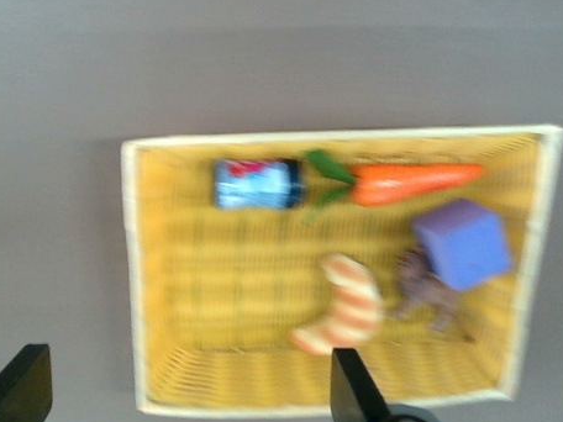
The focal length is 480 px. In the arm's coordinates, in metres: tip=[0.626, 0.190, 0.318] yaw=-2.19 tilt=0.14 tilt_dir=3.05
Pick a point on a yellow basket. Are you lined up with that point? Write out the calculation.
Yellow basket: at (222, 280)
Spot straight below the gripper: (189, 169)
Error right in the picture ≈ 0.031 m
Error up in the picture ≈ -0.123 m
Picture right, in the arm's axes = (cos(yaw), sin(yaw)) = (cos(-2.19), sin(-2.19)) = (-0.580, -0.814)
Picture up, in the arm's axes = (-sin(yaw), cos(yaw)) = (0.814, -0.580)
Move = error right × picture right + error up × picture up = 0.031 × (-0.580, -0.814) + (-0.123) × (0.814, -0.580) = (-0.118, 0.046) m
New position = tip + move = (0.626, 0.190) + (-0.118, 0.046) = (0.508, 0.236) m
Distance to move = √((-0.118)² + 0.046²) = 0.127 m
Lined up (within 0.02 m)? 0.127 ≥ 0.02, so no
